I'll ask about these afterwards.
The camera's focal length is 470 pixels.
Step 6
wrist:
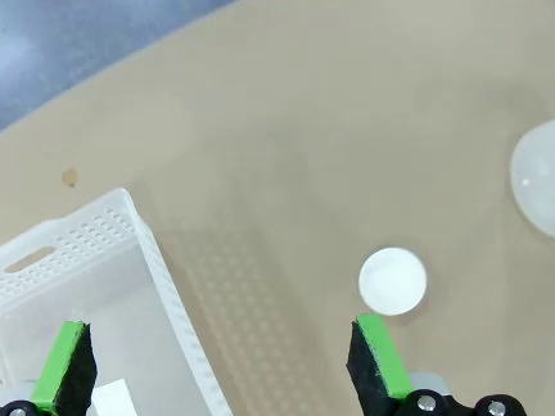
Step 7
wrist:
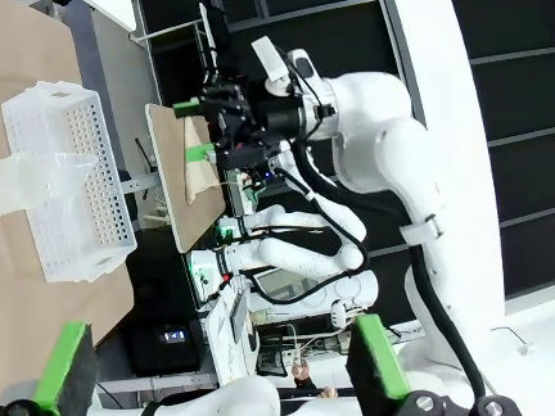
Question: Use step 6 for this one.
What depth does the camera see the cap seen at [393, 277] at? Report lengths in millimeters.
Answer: 365 millimetres or so.

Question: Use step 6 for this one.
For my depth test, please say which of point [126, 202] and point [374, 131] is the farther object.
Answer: Point [374, 131] sits farther back.

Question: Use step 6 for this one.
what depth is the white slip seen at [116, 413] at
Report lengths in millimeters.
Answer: Roughly 356 millimetres from the viewpoint.

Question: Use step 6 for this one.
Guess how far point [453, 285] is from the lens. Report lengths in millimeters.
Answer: Its depth is about 365 millimetres.

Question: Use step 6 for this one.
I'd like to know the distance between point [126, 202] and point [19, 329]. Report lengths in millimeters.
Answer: Straight line: 185 millimetres.

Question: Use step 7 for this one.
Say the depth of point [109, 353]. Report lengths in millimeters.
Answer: The camera is 2480 millimetres from point [109, 353].

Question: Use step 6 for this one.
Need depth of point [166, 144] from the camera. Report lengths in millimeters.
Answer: Estimated at 425 millimetres.

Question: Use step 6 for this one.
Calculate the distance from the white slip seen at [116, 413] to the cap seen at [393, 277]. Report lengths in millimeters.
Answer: My estimate is 259 millimetres.

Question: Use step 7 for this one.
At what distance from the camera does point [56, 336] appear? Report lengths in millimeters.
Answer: It's about 593 millimetres away.

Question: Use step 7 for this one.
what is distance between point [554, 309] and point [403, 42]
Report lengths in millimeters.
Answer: I'd say 3085 millimetres.

